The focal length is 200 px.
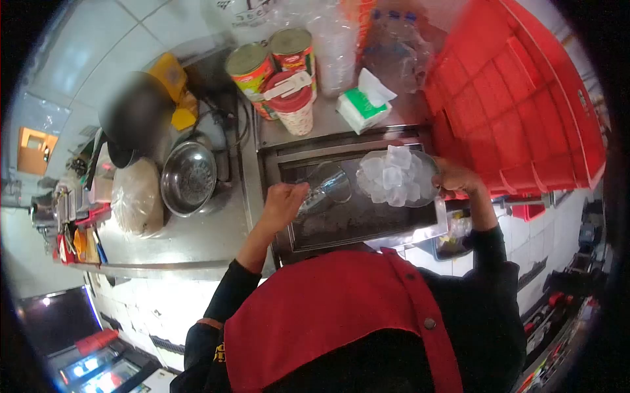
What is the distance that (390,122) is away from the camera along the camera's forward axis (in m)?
0.50

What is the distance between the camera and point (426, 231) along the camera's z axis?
20.12 inches

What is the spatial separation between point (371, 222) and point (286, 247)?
39.9 centimetres

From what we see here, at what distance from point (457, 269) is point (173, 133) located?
1912 mm

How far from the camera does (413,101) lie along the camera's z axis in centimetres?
49.1

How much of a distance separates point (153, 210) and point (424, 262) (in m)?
1.62

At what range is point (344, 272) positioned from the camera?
245 millimetres

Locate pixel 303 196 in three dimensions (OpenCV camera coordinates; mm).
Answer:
(-13, -2, 341)

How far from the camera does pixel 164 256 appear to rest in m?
0.55

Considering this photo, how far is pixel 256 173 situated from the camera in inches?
19.47

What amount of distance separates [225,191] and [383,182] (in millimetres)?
413

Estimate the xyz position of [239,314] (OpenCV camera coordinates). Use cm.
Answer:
(-9.0, 14.8, 21.3)

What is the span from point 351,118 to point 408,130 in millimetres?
201

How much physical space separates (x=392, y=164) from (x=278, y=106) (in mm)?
233

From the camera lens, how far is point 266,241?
0.32 m

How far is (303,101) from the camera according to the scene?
330 mm

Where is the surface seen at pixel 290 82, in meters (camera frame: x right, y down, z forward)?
(-0.035, -0.205, 0.317)

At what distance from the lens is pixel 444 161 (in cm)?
32.9
